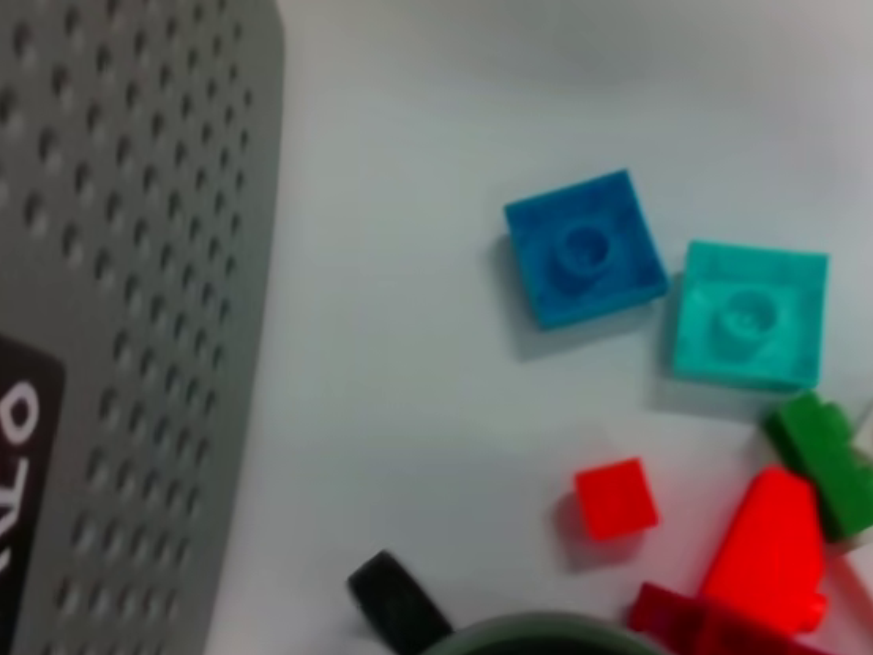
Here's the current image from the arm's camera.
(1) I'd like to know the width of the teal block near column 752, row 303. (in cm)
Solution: 3.1
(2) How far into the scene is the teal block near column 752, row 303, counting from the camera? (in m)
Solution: 0.224
